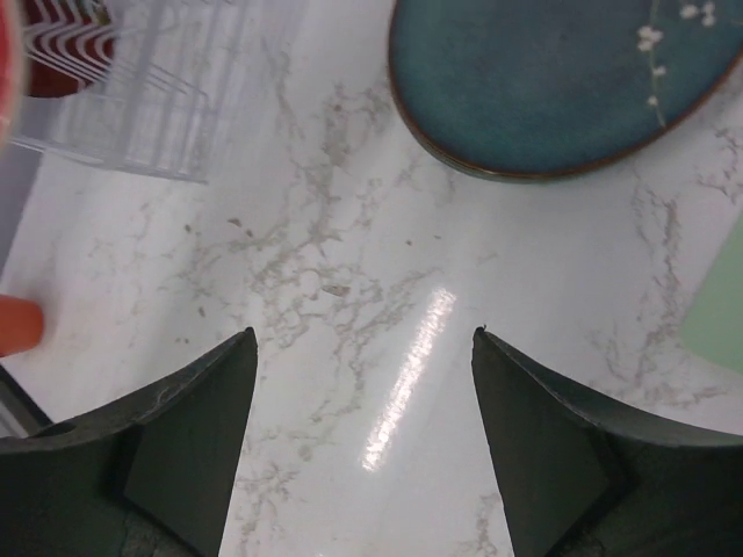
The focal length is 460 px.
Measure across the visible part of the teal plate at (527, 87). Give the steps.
True span ≈ 18.5 cm
Edges: (392, 89), (714, 89)
Span in pixels = 714 - 392 = 322 px
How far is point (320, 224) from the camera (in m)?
0.38
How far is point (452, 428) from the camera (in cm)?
31.6
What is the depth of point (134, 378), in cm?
46.5
